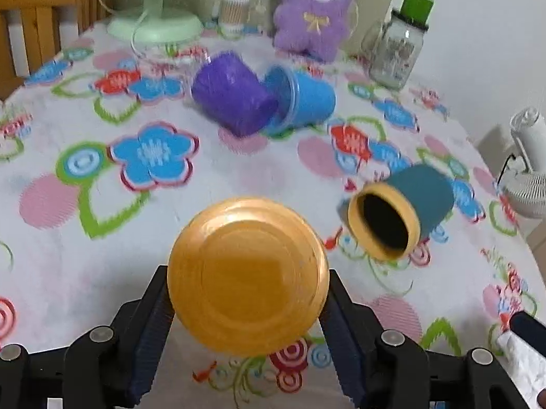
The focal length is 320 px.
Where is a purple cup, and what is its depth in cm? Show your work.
Location: (227, 88)
Endpoints: (204, 65), (261, 128)
Size in pixels = sqrt((261 - 204)^2 + (128 - 65)^2) = 85 px
Actual size: about 8.7 cm
Distance = focal length * actual size / size in pixels = 320 * 8.7 / 85 = 32.8 cm
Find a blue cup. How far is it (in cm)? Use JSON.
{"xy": [306, 98], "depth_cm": 31.7}
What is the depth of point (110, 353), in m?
0.07
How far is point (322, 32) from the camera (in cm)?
49.6
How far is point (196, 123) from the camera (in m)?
0.34
